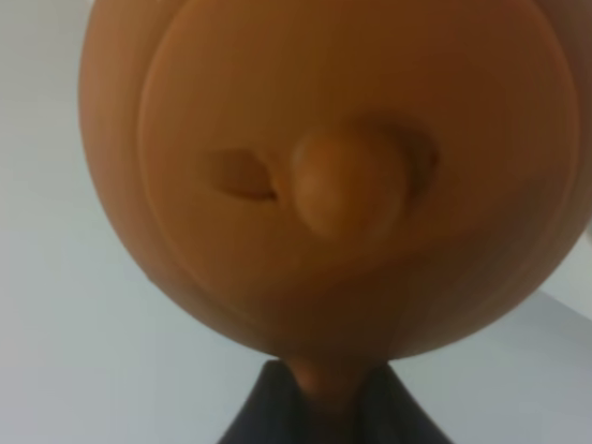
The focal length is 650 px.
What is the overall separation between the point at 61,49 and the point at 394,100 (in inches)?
16.93

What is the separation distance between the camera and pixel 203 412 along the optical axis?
40.5cm

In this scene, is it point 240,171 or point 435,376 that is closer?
point 240,171

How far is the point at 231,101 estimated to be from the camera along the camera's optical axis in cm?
8.1

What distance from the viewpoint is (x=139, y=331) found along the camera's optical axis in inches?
16.50

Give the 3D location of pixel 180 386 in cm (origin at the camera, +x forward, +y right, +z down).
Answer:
(41.0, -7.1, 10.2)

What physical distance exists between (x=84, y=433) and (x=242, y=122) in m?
0.39

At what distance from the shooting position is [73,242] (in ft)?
1.43

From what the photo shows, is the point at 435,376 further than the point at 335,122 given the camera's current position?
Yes

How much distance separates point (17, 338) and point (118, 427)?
0.296 ft

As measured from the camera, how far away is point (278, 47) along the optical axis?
7.8cm

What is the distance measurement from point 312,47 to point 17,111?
429 millimetres

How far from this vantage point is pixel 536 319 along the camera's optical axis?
33.4 cm

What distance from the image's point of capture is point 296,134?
0.269 ft

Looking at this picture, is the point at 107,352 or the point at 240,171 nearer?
the point at 240,171

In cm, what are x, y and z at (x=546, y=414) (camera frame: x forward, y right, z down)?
(32.9, 12.7, 9.7)

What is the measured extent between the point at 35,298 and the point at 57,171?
86 mm

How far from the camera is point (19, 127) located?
45.4 centimetres

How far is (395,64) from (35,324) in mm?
409

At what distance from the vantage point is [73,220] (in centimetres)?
43.8

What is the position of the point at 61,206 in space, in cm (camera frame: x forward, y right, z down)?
(44.1, -15.6, -1.0)
